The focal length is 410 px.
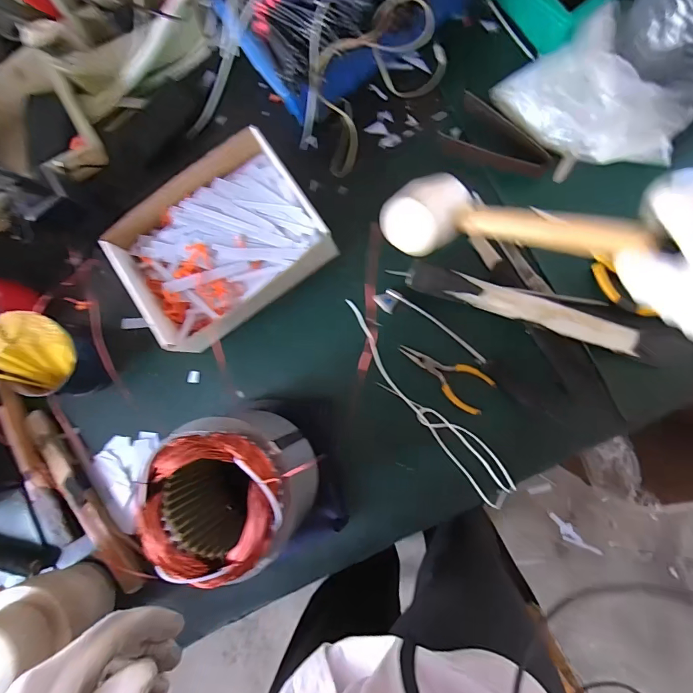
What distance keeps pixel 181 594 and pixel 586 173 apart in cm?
78.0

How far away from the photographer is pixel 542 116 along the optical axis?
1.632 feet

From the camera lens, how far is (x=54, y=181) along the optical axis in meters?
0.487

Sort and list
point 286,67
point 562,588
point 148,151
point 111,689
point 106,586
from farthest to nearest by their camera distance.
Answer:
point 562,588 → point 148,151 → point 106,586 → point 286,67 → point 111,689

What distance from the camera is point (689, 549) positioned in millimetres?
1168

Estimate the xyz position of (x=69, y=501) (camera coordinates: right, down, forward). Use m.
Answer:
(-0.380, 0.213, 0.568)

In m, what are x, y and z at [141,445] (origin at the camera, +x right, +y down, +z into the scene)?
(-0.287, 0.139, 0.581)

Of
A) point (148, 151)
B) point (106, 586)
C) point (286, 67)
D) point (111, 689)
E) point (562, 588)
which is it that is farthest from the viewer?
point (562, 588)

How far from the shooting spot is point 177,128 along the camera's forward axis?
625 mm

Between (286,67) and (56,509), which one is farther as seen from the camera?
(56,509)

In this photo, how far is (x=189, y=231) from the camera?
522 millimetres

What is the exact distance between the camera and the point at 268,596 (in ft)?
1.794

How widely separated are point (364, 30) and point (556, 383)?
454mm

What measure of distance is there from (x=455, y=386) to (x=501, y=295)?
0.123 m

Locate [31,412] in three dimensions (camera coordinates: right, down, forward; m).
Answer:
(-0.447, 0.093, 0.587)

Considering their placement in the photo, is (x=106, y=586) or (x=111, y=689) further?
(x=106, y=586)

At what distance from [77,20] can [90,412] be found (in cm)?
53.8

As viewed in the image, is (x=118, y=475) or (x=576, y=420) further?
(x=118, y=475)

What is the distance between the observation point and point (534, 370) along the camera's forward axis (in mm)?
500

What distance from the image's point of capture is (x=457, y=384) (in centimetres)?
51.7

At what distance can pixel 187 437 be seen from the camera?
0.391 metres

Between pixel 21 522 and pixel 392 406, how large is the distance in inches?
21.27

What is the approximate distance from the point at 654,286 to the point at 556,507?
1168mm
